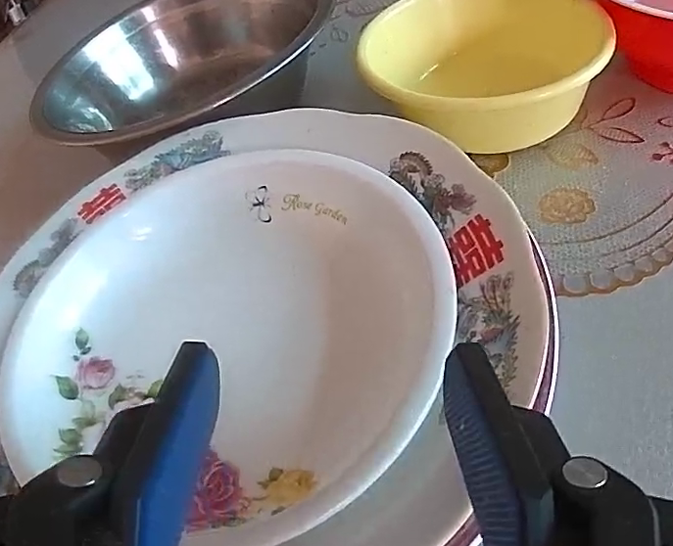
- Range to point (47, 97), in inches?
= 11.4
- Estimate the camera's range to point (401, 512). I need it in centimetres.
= 12.5
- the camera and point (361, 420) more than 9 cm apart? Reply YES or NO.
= YES.
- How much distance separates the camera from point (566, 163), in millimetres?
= 234
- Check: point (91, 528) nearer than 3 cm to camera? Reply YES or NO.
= NO.
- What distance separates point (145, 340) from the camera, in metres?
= 0.208
